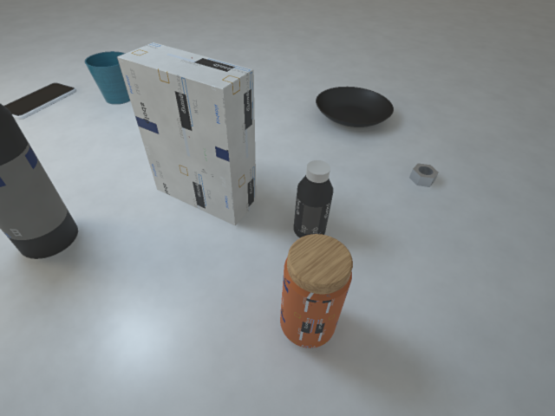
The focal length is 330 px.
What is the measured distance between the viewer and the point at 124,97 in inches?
29.53

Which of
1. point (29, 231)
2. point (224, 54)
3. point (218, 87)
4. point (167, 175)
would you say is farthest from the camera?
point (224, 54)

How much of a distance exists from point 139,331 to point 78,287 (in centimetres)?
10.9

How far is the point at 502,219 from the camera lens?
0.532m

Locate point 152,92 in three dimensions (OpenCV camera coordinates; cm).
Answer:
(-15.5, -14.3, 41.2)

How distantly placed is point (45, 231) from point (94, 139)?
0.284 metres

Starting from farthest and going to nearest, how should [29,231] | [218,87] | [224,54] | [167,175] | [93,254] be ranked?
1. [224,54]
2. [167,175]
3. [93,254]
4. [29,231]
5. [218,87]

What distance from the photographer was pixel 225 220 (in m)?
0.509

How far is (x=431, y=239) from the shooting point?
0.498 metres

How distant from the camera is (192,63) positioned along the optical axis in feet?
1.298

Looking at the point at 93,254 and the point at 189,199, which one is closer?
the point at 93,254

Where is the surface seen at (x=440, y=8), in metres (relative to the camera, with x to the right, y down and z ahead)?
(0.699, -0.854, 1.424)

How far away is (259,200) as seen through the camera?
54.6cm

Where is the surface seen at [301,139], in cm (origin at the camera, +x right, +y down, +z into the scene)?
(4.9, -14.0, 67.9)

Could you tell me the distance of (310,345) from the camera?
1.201ft

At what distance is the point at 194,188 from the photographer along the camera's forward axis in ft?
1.630

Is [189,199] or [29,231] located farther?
[189,199]

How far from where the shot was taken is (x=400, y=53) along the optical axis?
103.5cm

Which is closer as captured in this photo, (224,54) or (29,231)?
(29,231)

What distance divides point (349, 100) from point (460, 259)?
46.0 cm

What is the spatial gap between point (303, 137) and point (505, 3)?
4.974ft

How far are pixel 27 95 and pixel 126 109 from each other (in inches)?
9.19

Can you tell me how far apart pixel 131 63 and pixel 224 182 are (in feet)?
0.591
